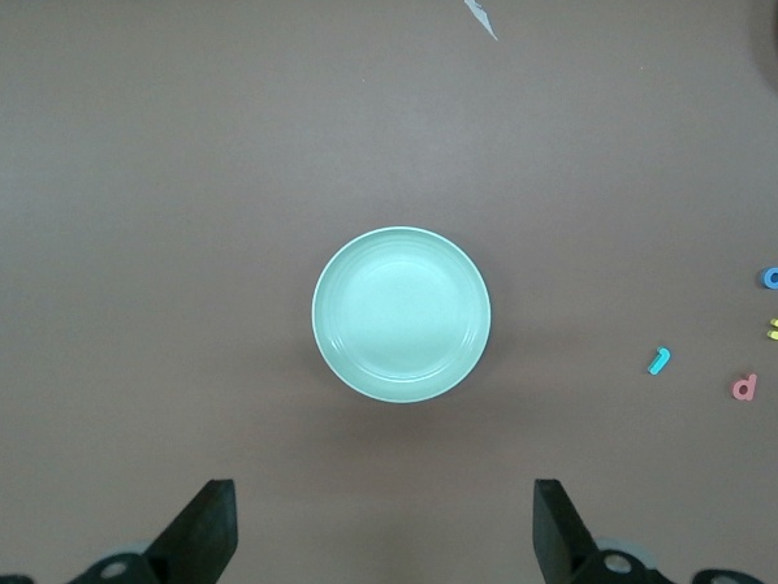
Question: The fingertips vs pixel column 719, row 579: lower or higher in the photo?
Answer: higher

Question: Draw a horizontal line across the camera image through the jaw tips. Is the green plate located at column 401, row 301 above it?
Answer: yes

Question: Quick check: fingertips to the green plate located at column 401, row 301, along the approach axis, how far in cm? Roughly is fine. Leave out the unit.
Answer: 41

